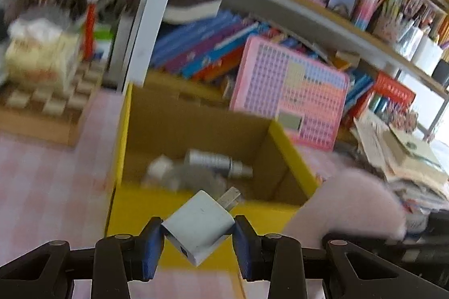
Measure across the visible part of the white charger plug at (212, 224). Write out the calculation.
Physical size ≈ 2.5 cm
Endpoints: (188, 200), (226, 238)
Apparent size = √((226 - 188)² + (238 - 200)²) = 54 px
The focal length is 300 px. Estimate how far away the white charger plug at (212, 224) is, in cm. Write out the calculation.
Distance from the camera = focal length × physical size / apparent size = 300 × 2.5 / 54 = 13.9 cm
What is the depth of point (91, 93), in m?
0.49
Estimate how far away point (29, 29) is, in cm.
41.1
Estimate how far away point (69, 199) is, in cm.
35.3
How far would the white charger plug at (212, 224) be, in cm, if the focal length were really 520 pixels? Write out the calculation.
Distance from the camera = focal length × physical size / apparent size = 520 × 2.5 / 54 = 24.1 cm
